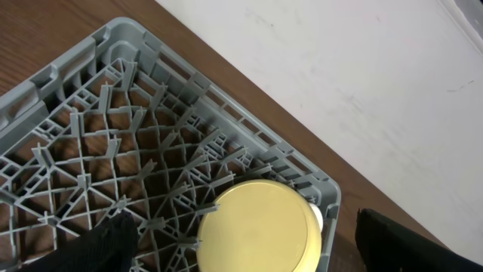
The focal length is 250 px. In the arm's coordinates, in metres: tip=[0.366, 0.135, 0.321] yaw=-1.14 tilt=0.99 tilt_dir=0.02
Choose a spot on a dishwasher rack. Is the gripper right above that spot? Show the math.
Dishwasher rack: pixel (113, 151)
Where the gripper would land: (122, 237)
Error right in the picture ~ -0.037 m
Error up in the picture ~ 0.117 m
Picture right, in the arm's axes = (cos(yaw), sin(yaw)) = (cos(-1.14), sin(-1.14)) = (0.418, -0.909)
Picture up, in the arm's axes = (-sin(yaw), cos(yaw)) = (0.909, 0.418)
Move = error right * picture right + error up * picture up = -0.037 * (0.418, -0.909) + 0.117 * (0.909, 0.418) = (0.091, 0.083) m
Target = tip + move = (0.366, 0.135) + (0.091, 0.083) = (0.457, 0.218) m
Distance to move = sqrt(0.091**2 + 0.083**2) = 0.123 m
Lined up (within 0.02 m)? 0.123 >= 0.02, so no
